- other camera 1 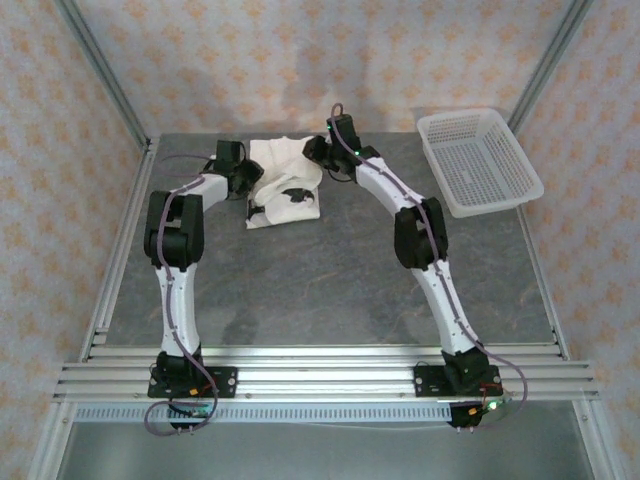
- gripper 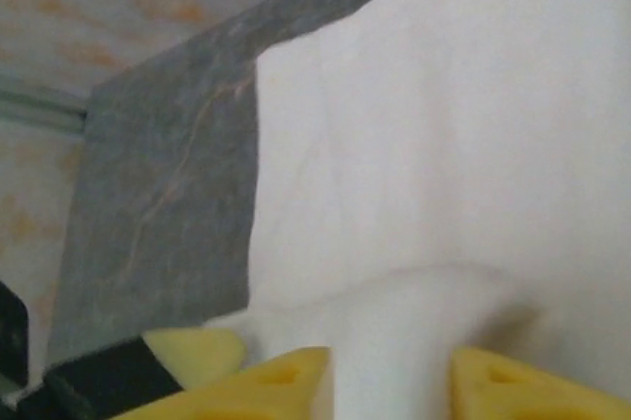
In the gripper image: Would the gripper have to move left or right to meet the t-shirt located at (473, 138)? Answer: Right.
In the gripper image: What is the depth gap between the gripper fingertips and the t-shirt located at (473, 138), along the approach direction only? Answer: 129 mm.
